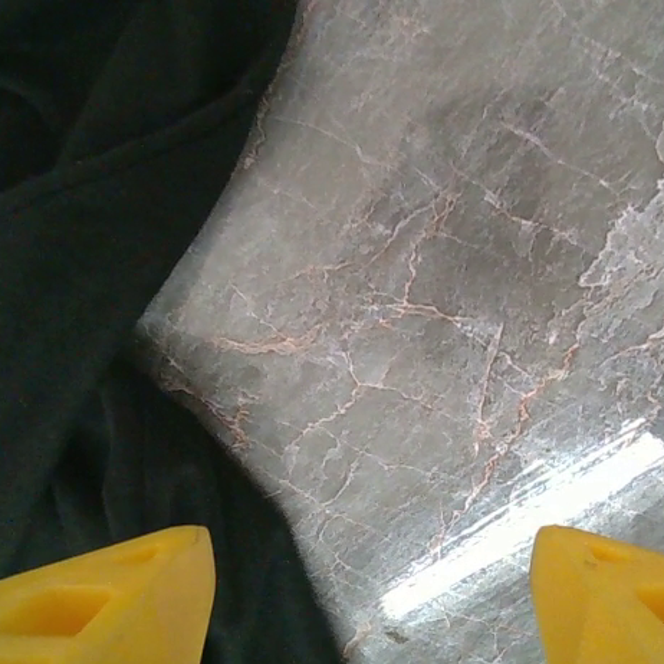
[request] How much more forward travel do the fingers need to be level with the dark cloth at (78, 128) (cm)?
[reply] 5.6 centimetres
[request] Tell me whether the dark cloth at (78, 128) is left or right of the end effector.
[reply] Left
